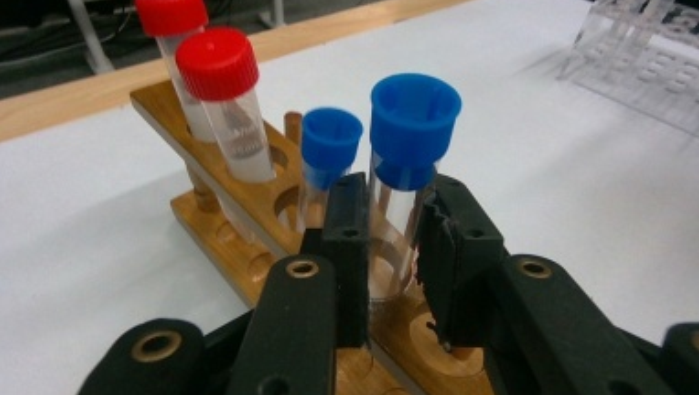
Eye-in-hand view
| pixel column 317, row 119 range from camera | 4.0 inches |
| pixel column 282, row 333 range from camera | 2.2 inches |
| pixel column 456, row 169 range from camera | 11.2 inches |
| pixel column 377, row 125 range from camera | 2.6 inches |
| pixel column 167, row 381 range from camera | 2.0 inches |
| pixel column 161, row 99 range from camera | 6.8 inches |
